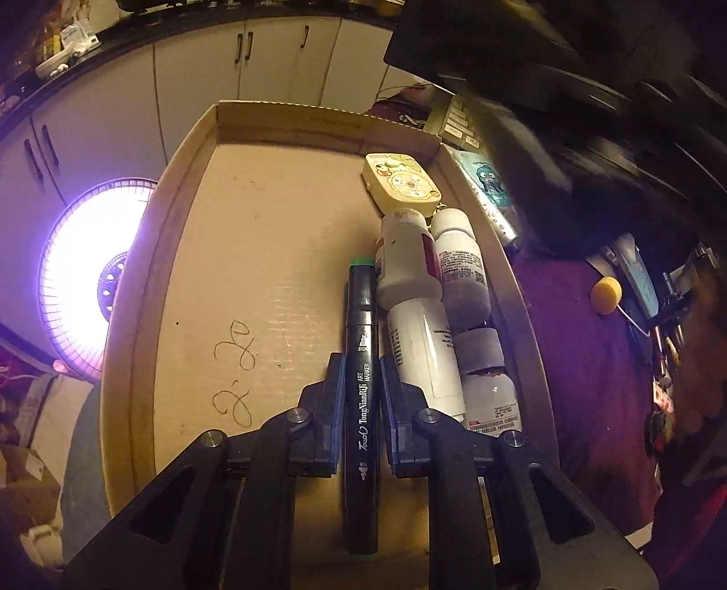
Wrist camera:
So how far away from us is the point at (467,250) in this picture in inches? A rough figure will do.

6

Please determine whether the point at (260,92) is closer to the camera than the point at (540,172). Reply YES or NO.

NO

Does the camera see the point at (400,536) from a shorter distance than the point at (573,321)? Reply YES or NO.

YES

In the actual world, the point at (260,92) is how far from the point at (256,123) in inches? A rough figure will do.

44

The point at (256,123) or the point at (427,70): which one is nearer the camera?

point at (256,123)

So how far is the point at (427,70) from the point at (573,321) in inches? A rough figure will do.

14

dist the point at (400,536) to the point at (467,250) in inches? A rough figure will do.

6

